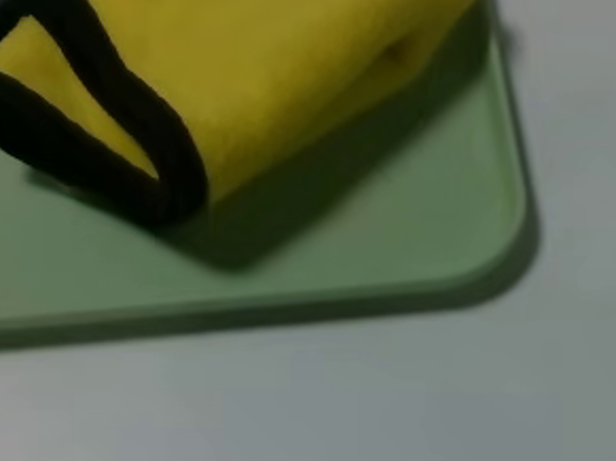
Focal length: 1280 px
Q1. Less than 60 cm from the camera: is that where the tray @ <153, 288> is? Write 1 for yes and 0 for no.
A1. 1

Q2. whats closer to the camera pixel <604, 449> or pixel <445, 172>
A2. pixel <604, 449>

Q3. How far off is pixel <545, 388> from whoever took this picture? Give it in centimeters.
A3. 37.2

